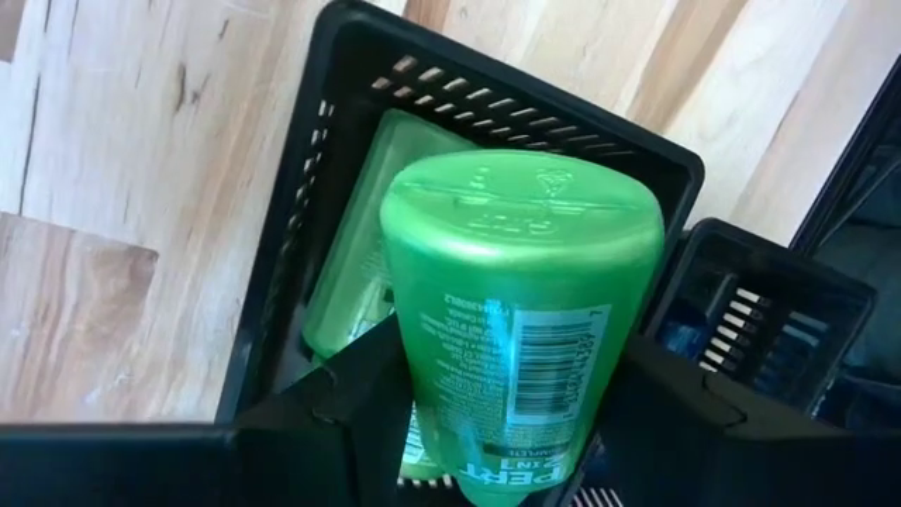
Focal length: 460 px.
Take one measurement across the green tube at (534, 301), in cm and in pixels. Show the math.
Physical size ≈ 6.6 cm
Edge pixels: (507, 150), (567, 476)
Size in pixels = √((567 − 507)² + (476 − 150)²) = 331 px
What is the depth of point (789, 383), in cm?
20.2
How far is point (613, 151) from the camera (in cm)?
13.1
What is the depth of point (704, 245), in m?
0.150
